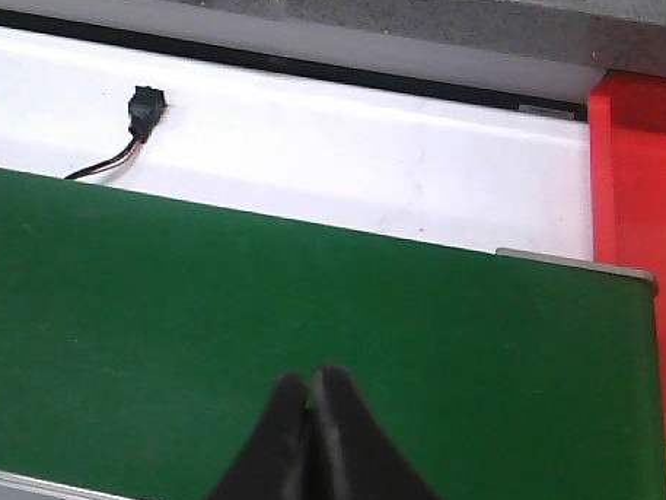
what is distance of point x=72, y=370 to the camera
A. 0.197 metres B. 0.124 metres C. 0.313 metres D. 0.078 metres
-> C. 0.313 metres
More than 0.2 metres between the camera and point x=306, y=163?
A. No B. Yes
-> B. Yes
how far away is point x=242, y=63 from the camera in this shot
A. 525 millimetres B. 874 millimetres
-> A. 525 millimetres
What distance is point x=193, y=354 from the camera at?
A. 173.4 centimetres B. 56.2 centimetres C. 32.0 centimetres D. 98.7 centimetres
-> C. 32.0 centimetres
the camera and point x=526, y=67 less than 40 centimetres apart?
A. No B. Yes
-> A. No
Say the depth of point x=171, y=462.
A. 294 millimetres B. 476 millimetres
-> A. 294 millimetres
